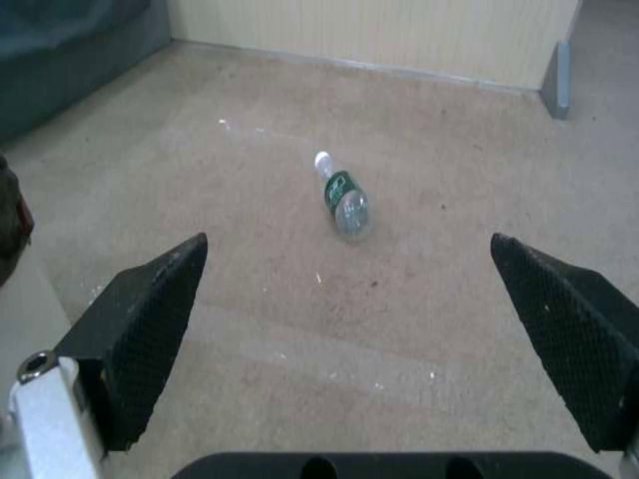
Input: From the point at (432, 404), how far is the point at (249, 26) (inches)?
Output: 42.7 inches.
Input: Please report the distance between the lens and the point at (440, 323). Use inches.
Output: 17.1 inches.
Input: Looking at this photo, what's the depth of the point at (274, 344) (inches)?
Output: 16.1 inches.
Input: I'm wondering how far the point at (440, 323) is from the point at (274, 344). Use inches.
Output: 8.7 inches.
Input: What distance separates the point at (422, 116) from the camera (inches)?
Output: 33.7 inches.
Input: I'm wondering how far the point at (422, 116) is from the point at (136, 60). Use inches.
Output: 35.2 inches.
